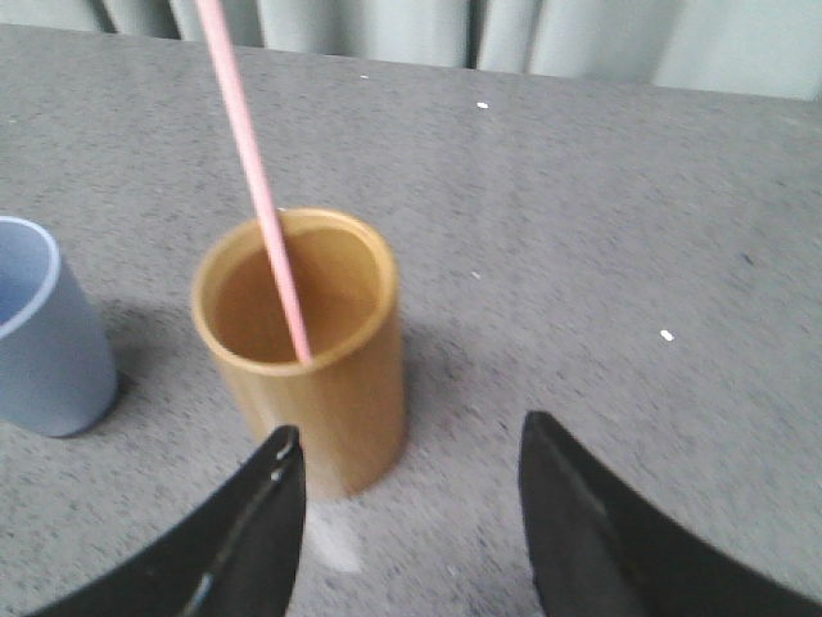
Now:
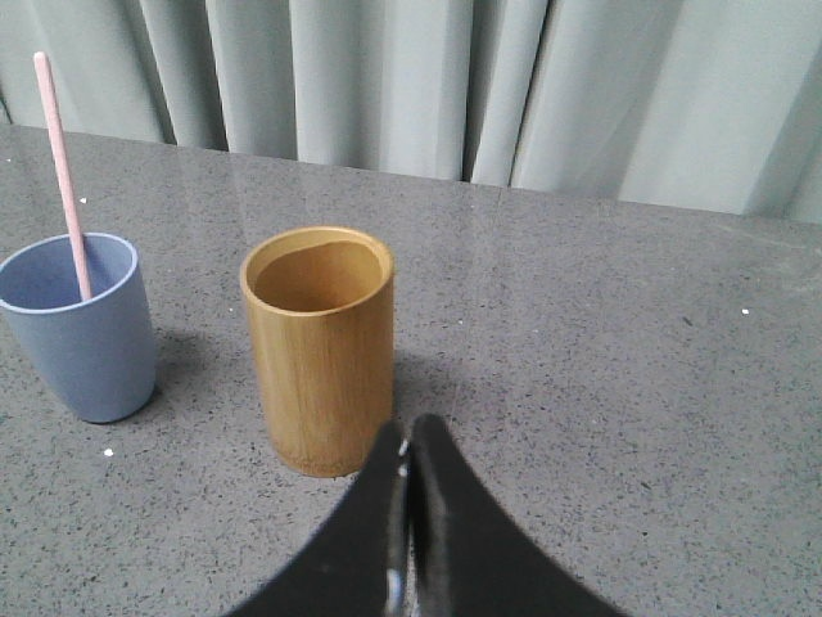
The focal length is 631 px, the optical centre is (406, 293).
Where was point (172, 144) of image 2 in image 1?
[112, 33]
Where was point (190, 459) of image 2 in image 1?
[168, 482]
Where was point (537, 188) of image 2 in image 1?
[560, 74]
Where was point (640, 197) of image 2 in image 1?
[685, 81]
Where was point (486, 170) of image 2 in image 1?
[496, 52]
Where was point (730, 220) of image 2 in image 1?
[796, 109]
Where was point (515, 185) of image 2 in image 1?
[533, 71]
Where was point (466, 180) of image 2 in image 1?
[473, 67]
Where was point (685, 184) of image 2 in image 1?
[743, 63]
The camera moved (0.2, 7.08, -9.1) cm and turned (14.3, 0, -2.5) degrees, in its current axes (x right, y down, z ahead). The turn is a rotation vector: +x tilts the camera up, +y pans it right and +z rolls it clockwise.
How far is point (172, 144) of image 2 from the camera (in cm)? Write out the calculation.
In image 1: (112, 33)
Lens distortion: small
With the camera's turn undone = (112, 33) rotated by (-14.3, 0, 2.5) degrees = (140, 192)
Disparity in y = 192 - 144 = 48 px
Pixels from centre = 192 - 293 = -101 px
Depth = (focal length * move down - pixels from centre * move ahead) / disparity = (631 * 7.08 - (-101) * (-9.1)) / 48 = (4467.48 - 919.1) / 48 = 3548.38 / 48 = 73.9 cm
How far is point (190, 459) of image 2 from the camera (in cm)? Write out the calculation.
In image 1: (168, 482)
Lens distortion: small
With the camera's turn undone = (168, 482) rotated by (-14.3, 0, 2.5) degrees = (128, 659)
Disparity in y = 659 - 459 = 200 px
Pixels from centre = 659 - 293 = 366 px
Depth = (focal length * move down - pixels from centre * move ahead) / disparity = (631 * 7.08 - 366 * (-9.1)) / 200 = (4467.48 - (-3330.6)) / 200 = 7798.08 / 200 = 39.0 cm
